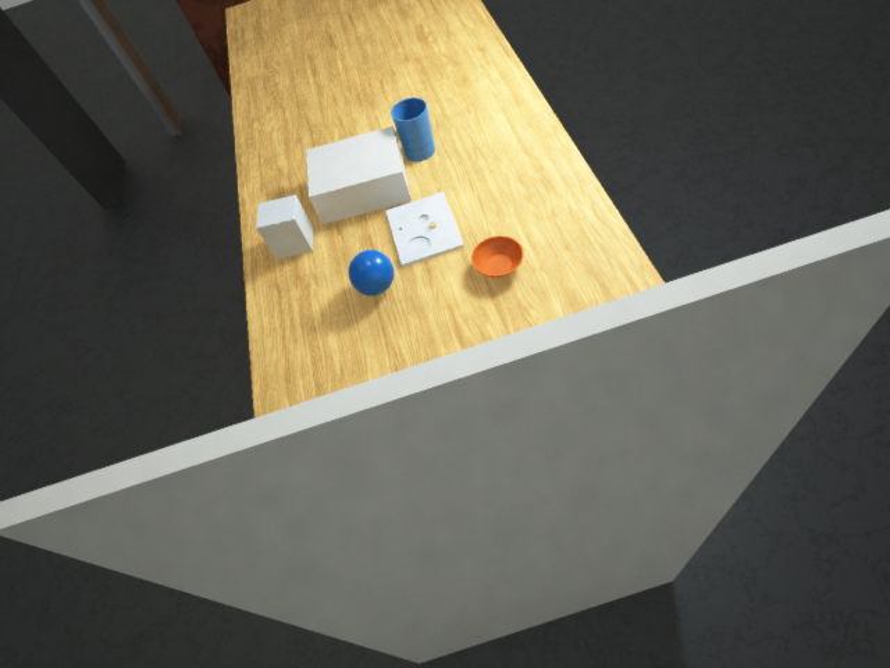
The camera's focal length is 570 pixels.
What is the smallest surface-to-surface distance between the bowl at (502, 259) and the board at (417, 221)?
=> approx. 4 cm
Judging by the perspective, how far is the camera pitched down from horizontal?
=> approx. 55°
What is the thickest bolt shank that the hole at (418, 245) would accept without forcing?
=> approx. 4 cm
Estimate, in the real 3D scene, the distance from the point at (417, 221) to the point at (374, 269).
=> approx. 16 cm
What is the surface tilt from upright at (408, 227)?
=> approx. 90°
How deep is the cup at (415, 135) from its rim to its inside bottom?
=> approx. 9 cm
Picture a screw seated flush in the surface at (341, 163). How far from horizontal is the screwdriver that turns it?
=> approx. 90°
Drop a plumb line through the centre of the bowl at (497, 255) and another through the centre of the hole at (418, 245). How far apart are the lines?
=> approx. 14 cm
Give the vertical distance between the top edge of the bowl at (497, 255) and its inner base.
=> approx. 2 cm
